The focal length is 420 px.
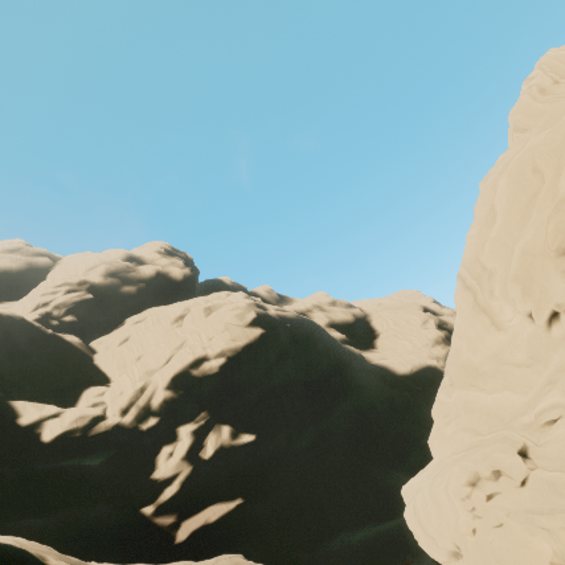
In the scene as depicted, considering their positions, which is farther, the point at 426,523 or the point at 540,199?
the point at 426,523

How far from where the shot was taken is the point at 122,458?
44482 millimetres

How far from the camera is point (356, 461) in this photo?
5276cm

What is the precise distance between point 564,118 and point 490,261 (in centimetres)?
873

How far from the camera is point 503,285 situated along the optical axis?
2512 centimetres

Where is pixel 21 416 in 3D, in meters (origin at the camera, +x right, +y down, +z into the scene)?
(-26.67, 13.68, 43.53)

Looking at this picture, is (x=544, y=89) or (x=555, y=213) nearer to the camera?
(x=555, y=213)

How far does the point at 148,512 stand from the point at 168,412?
33.6ft

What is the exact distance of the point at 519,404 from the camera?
23.3m

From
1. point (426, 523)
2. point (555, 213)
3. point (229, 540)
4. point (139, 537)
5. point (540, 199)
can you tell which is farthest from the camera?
point (229, 540)

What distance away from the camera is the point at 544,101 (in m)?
33.4

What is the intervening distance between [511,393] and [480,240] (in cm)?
965

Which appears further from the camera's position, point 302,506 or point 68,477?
point 302,506

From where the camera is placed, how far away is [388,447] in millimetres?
57306

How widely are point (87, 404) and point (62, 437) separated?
5.84 m

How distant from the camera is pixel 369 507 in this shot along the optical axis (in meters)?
46.4

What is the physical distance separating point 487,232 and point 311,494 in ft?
113

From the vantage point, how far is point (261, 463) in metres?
45.7

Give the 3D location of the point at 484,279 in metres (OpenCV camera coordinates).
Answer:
(13.02, -0.16, 27.21)

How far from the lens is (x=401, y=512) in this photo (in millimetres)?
46999

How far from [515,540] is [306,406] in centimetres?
3642

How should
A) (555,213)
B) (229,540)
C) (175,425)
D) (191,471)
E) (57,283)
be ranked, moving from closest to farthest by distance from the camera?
(555,213), (229,540), (191,471), (175,425), (57,283)

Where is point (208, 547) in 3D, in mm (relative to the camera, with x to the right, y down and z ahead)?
(-6852, 24390, 39286)
